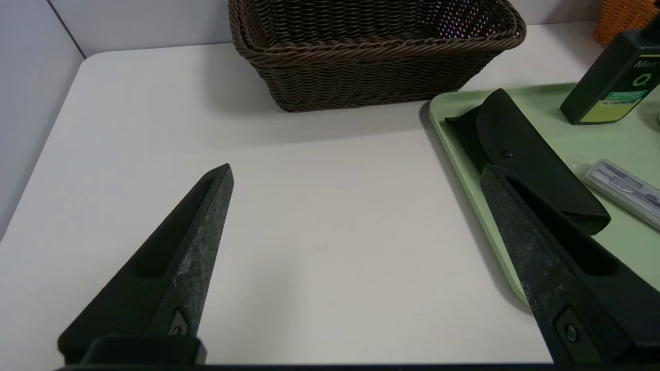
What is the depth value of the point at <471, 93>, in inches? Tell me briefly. The z-distance from the camera to the point at <471, 93> is 16 in.
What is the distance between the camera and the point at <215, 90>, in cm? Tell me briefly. The distance from the camera to the point at <215, 90> is 41 cm.
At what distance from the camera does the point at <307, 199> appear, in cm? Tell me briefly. The camera sees the point at <307, 199> at a depth of 32 cm.
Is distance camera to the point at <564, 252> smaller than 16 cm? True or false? True
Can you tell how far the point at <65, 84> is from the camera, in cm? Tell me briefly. Relative to the camera, the point at <65, 84> sits at a depth of 41 cm.
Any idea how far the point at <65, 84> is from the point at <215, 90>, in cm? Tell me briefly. Measured in 3D, the distance from the point at <65, 84> to the point at <215, 90> is 19 cm.
